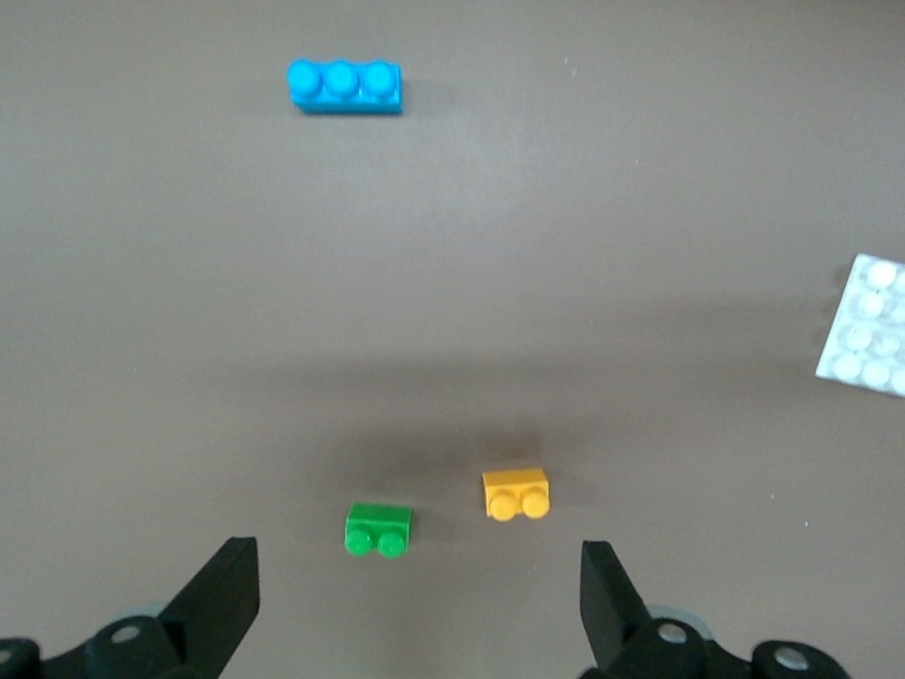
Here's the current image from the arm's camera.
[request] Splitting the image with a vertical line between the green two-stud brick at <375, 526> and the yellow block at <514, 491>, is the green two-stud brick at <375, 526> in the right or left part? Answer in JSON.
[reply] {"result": "left"}
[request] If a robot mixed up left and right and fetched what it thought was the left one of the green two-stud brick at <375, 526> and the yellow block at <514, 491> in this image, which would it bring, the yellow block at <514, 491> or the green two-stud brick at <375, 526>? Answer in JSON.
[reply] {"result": "the yellow block"}
